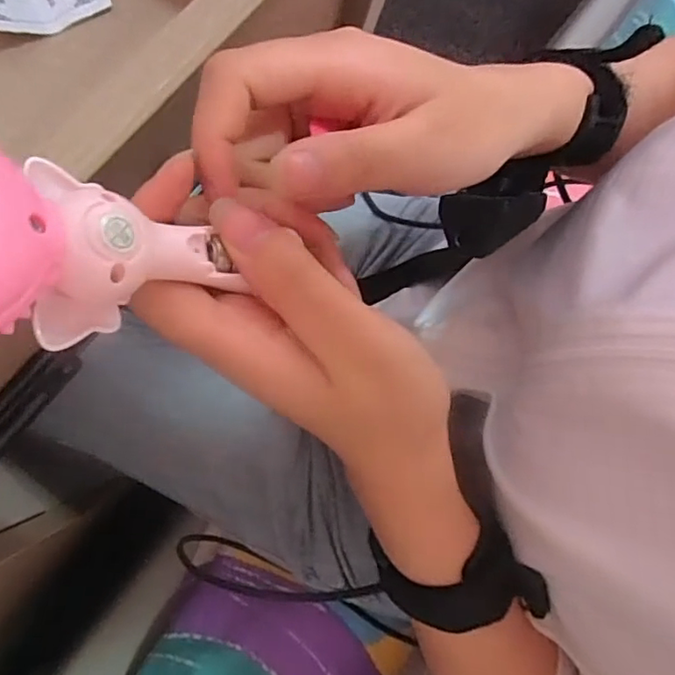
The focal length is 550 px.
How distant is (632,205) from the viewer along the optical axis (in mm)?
230

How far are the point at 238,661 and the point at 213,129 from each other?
43.7 cm

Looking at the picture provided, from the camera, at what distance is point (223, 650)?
1.475ft

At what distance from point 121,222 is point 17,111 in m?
0.19

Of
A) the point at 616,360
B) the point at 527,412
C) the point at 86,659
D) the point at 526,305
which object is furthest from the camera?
the point at 86,659

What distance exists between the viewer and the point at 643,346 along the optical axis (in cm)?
18.7

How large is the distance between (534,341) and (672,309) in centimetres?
5.8

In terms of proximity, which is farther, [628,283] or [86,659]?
[86,659]

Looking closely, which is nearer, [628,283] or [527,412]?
[628,283]

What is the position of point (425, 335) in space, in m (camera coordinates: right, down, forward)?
(0.043, -0.002, 0.299)

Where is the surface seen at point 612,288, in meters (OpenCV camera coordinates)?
(0.093, -0.018, 0.210)

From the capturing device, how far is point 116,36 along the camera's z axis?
0.868 feet

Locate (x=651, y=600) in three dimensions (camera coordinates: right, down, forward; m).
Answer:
(0.085, 0.072, 0.174)

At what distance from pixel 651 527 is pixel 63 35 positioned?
1.048 feet

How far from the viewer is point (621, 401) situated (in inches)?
7.36

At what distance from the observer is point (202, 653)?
448mm

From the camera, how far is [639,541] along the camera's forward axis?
0.18m

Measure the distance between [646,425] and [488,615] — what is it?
4.02 inches

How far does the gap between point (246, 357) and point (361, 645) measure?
395 mm

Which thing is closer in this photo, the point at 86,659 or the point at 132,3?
the point at 132,3

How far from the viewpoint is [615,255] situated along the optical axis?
22.0 centimetres

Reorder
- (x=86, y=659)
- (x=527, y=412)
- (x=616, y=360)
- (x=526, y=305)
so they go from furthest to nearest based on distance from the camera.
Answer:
(x=86, y=659) > (x=526, y=305) > (x=527, y=412) > (x=616, y=360)

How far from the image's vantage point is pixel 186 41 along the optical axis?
6.93 inches
